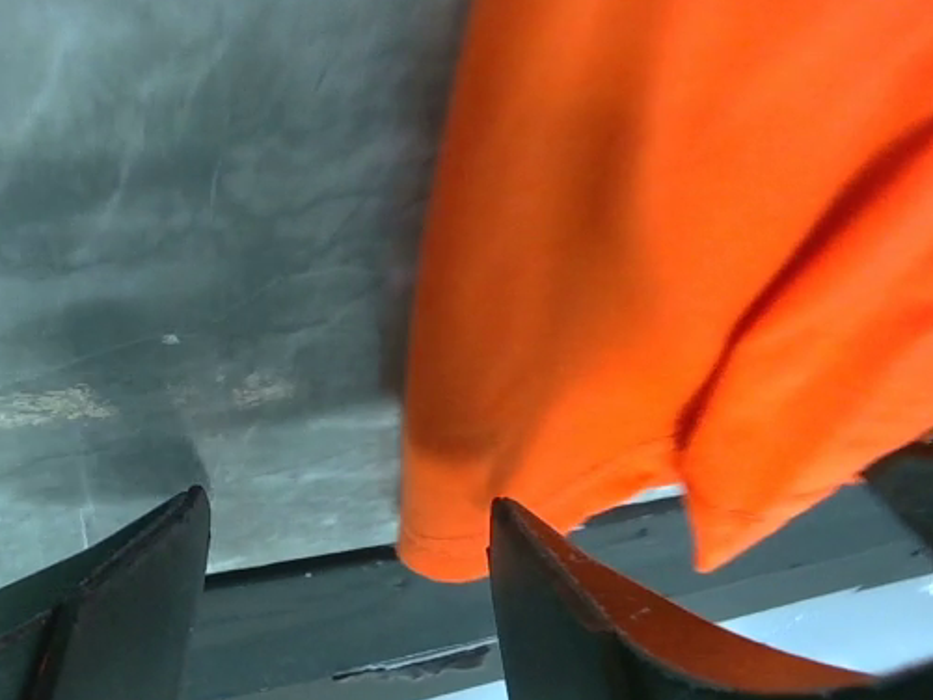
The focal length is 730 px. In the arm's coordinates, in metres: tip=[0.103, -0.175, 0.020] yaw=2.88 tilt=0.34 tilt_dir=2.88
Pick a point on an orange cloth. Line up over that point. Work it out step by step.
Orange cloth: pixel (699, 265)
Where the gripper would land: (326, 456)
Error right in the image ≈ 0.070 m
Error up in the image ≈ 0.044 m
Image right, in the arm's axes = (cos(yaw), sin(yaw)) = (cos(2.88), sin(2.88)) = (-0.966, 0.259)
Image up, in the arm's axes = (-sin(yaw), cos(yaw)) = (-0.259, -0.966)
Move = error right × image right + error up × image up = 0.070 × (-0.966, 0.259) + 0.044 × (-0.259, -0.966) = (-0.079, -0.024) m
Target = tip + move = (0.103, -0.175) + (-0.079, -0.024) = (0.024, -0.199) m
Length of the move = √((-0.079)² + (-0.024)²) = 0.083 m
Lined up already (within 0.02 m)? 0.083 ≥ 0.02, so no
